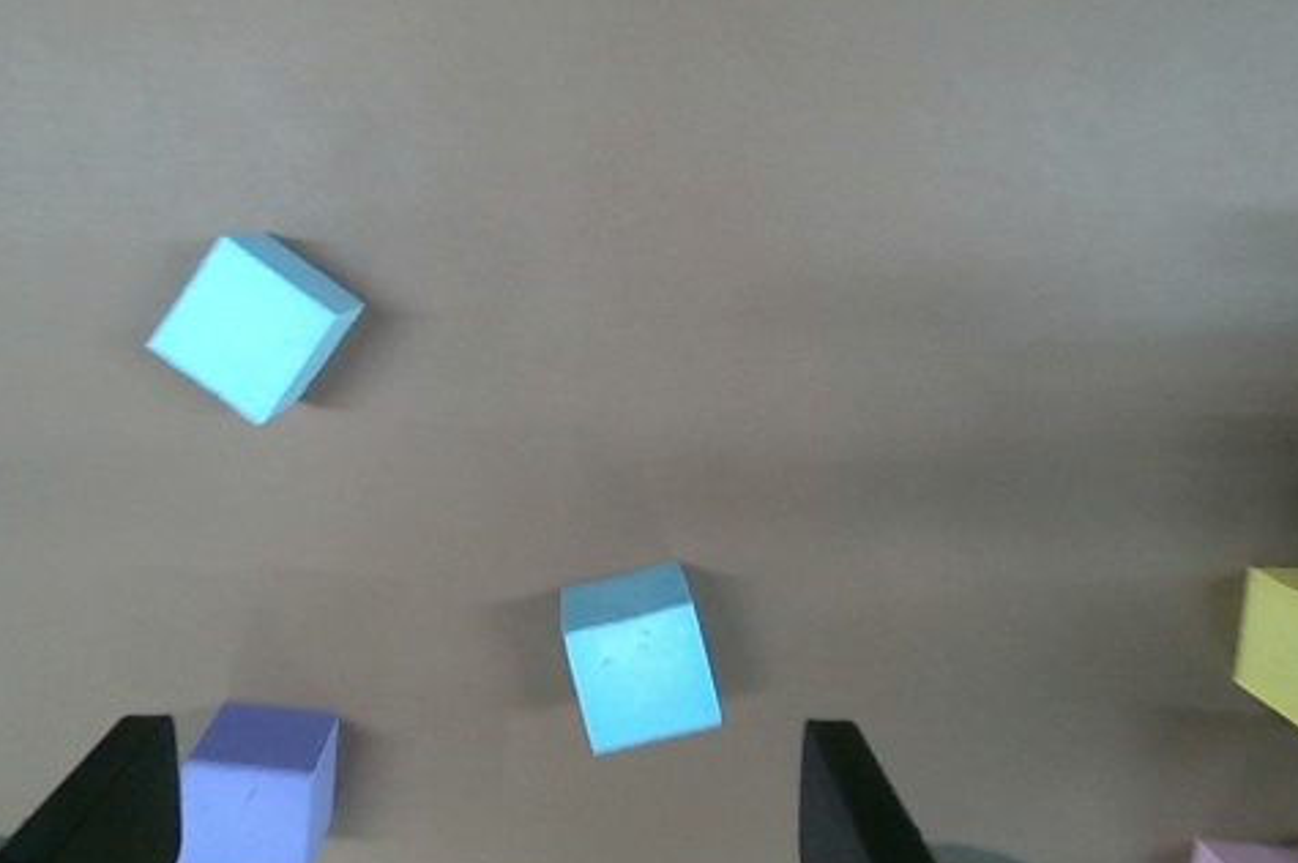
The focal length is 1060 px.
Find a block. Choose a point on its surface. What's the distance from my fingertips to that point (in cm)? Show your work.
Where the fingertips would meet: at (488, 780), depth ≈ 16.4 cm
Block: at (258, 320), depth ≈ 45.1 cm
Ahead = object depth − fingertip depth = 45.1 − 16.4 = 28.7 cm
Right of the fingertips ≈ -11.6 cm
Down from the fingertips ≈ -8.8 cm
Straight-line distance = √(ahead² + right² + down²) = √(28.7² + (-11.6)² + (-8.8)²) = 32.2 cm
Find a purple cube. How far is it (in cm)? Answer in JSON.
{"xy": [258, 779], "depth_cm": 48.7}
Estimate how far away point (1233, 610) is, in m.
0.531
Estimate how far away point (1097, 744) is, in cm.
54.3
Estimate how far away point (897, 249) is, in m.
0.503
